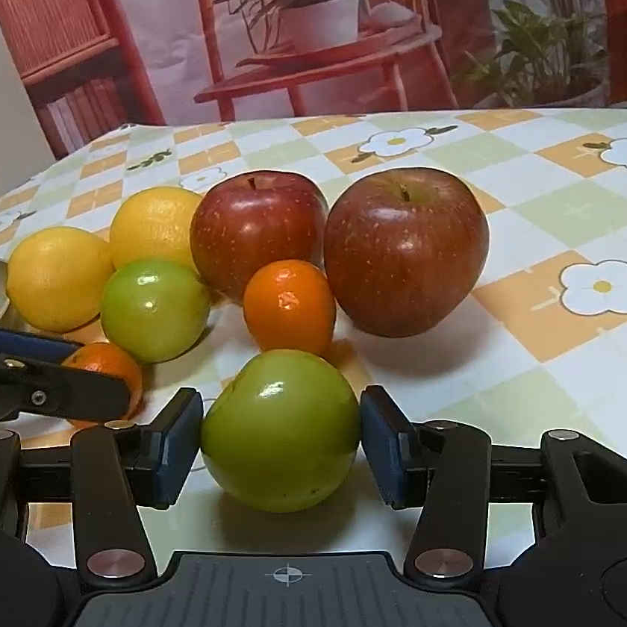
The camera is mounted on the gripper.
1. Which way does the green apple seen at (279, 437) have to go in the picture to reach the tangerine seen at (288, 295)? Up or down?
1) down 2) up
2) up
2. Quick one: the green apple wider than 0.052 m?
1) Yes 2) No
2) No
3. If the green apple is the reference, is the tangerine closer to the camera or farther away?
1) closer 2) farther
2) farther
